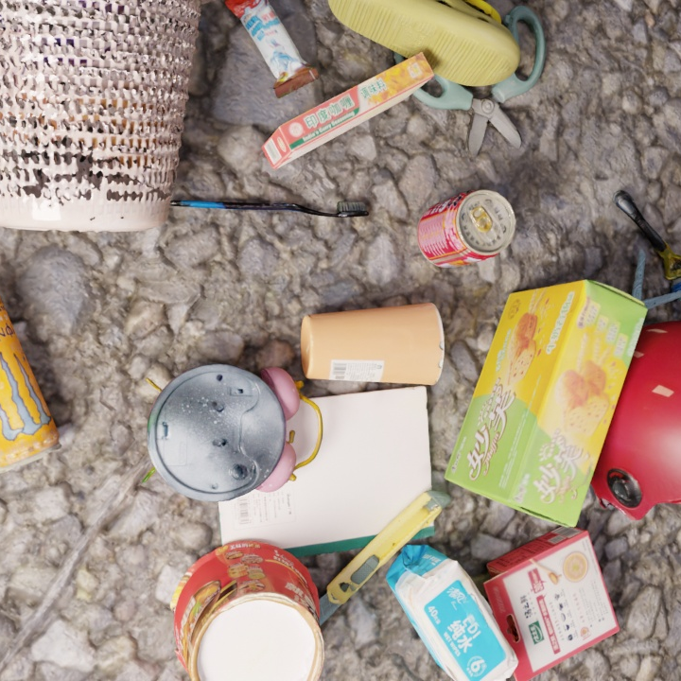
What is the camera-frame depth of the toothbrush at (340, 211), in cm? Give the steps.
Edges: (171, 206), (368, 208)
True size across the line of sight ~ 18.4 cm
Size in the image = sqrt((368 - 171)**2 + (208 - 206)**2) = 197 px
Focal length ~ 870 px
Distance from the camera = focal length * true size / size in the image = 870 * 18.4 / 197 = 81.3 cm
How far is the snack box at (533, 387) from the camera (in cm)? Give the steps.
Edges: (589, 280), (510, 507)
True size across the line of sight ~ 22.6 cm
Size in the image = sqrt((589 - 510)**2 + (507 - 280)**2) = 240 px
Distance from the camera = focal length * true size / size in the image = 870 * 22.6 / 240 = 81.9 cm
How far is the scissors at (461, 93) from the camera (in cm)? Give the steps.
Edges: (424, 105), (533, 11)
True size across the line of sight ~ 14.5 cm
Size in the image = sqrt((533 - 424)**2 + (105 - 11)**2) = 144 px
Distance from the camera = focal length * true size / size in the image = 870 * 14.5 / 144 = 87.6 cm
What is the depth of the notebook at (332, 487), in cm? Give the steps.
Edges: (218, 503), (410, 502)
True size across the line of sight ~ 18.3 cm
Size in the image = sqrt((410 - 218)**2 + (503 - 502)**2) = 192 px
Distance from the camera = focal length * true size / size in the image = 870 * 18.3 / 192 = 82.9 cm
